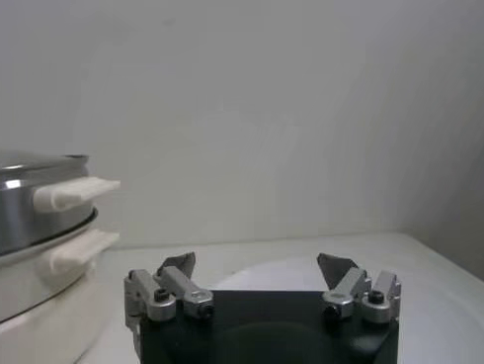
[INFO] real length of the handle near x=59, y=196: 9 cm
